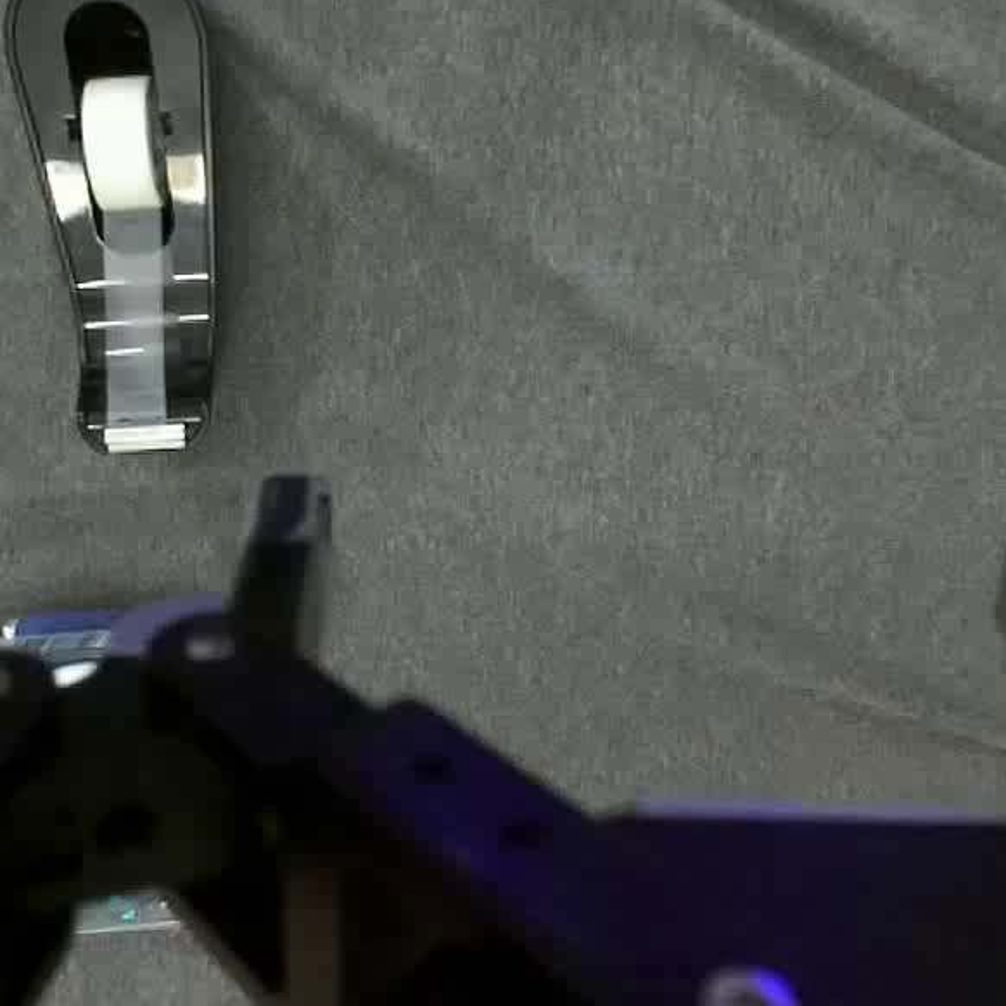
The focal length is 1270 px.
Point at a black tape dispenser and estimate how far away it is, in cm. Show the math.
Pixel: (101, 18)
Edge pixels: (49, 210), (210, 179)
Size in the image = √((210 − 49)² + (210 − 179)²) = 164 px
Physical size ≈ 5.3 cm
Depth = focal length × physical size / size in the image = 1270 × 5.3 / 164 = 41.0 cm
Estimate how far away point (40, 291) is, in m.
0.47
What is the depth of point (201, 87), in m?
0.41
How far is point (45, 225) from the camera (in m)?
0.47
